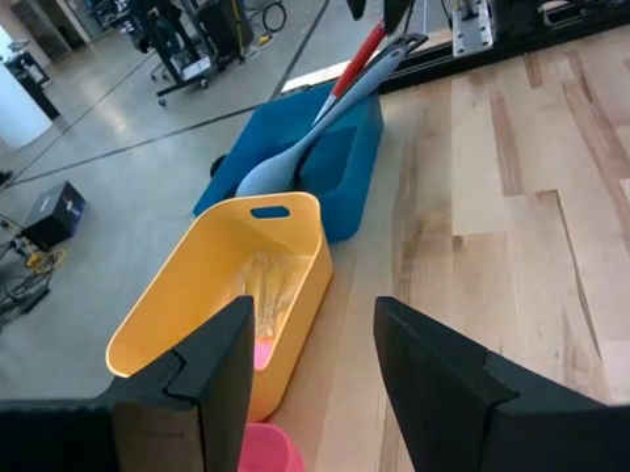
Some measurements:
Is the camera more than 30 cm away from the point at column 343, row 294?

Yes

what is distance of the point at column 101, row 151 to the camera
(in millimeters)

3980

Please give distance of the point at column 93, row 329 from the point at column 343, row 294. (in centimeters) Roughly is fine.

201

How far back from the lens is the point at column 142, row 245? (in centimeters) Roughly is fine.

241

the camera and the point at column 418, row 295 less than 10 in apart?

No

